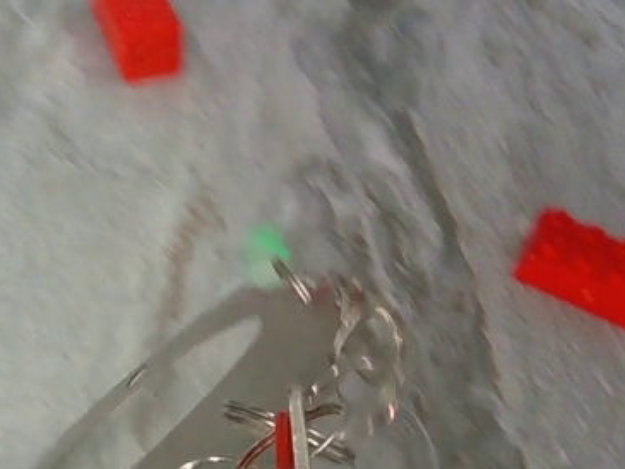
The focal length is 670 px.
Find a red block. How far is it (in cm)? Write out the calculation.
Pixel: (595, 271)
Endpoints: (582, 307), (612, 239)
Size in the image = sqrt((612 - 582)**2 + (307 - 239)**2) = 74 px
Physical size ~ 3.3 cm
Depth = focal length * physical size / size in the image = 670 * 3.3 / 74 = 29.9 cm
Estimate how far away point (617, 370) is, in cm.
28.9
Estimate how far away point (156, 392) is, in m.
0.252
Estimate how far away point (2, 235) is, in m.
0.274
